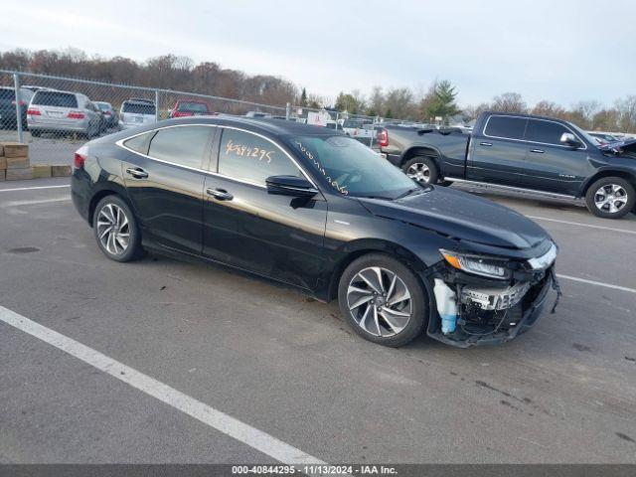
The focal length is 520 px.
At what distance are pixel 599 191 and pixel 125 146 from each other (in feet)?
30.0

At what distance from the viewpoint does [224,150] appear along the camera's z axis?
470 cm

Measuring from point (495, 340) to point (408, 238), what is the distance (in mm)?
932

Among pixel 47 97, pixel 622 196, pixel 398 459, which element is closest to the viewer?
pixel 398 459

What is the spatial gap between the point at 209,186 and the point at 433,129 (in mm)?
7966

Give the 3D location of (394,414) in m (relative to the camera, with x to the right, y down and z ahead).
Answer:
(0.45, 1.04, 3.08)

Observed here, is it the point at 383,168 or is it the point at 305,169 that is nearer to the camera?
the point at 305,169

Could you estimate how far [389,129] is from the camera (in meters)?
11.9

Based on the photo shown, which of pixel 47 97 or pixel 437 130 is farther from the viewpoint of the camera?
pixel 47 97

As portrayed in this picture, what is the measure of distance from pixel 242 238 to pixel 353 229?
3.43 feet

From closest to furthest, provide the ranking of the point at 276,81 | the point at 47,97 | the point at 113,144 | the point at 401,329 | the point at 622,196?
the point at 401,329, the point at 113,144, the point at 622,196, the point at 47,97, the point at 276,81

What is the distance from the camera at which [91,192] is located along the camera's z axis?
5.46 m

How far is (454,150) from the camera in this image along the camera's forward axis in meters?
11.2

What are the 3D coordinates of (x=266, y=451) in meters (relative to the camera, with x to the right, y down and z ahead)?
(-0.26, 1.10, 2.68)

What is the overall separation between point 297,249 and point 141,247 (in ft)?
6.38

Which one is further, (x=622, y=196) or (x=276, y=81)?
(x=276, y=81)

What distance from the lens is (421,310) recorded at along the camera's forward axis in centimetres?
371

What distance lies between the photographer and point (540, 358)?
395cm

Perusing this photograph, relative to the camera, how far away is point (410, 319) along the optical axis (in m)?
3.76

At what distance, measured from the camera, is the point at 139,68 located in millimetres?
57375

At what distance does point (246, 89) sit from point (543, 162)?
49.4 metres

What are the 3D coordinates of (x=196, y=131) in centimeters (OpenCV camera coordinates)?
(-115, -101, 494)

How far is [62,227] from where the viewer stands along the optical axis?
665 centimetres
